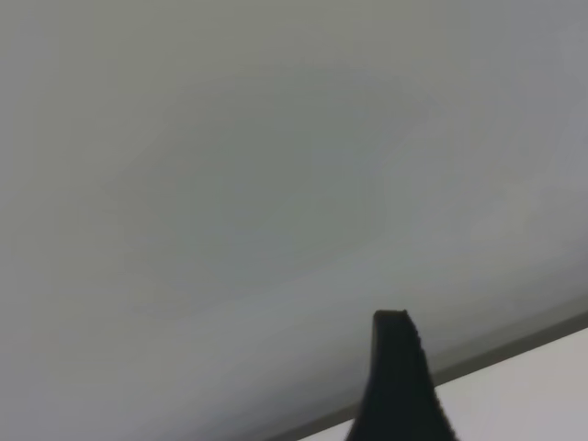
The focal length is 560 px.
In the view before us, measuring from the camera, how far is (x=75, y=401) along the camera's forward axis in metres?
0.495

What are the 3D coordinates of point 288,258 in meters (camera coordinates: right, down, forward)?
(-0.010, 0.026, 0.458)

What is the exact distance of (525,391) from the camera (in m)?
0.501

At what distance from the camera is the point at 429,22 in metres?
0.375

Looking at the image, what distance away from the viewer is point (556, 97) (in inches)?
17.06

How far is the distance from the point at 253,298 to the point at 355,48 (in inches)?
8.62

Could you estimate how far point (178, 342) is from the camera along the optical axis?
0.483 m

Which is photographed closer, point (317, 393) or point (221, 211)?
point (221, 211)

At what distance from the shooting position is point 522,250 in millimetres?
520

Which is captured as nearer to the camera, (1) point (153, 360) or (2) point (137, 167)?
(2) point (137, 167)

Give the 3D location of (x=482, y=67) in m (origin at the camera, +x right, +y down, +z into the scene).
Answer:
(0.130, -0.114, 0.403)

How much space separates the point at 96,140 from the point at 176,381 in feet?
0.804

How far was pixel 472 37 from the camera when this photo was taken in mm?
388

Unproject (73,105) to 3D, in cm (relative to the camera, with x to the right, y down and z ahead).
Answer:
(-14.0, -7.6, 35.2)

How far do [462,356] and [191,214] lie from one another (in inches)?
12.80

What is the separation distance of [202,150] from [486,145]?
0.220 meters

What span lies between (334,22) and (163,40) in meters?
0.107

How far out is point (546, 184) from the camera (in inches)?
18.90

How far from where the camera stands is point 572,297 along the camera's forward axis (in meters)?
0.564

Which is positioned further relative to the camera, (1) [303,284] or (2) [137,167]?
(1) [303,284]

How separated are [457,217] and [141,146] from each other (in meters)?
0.263
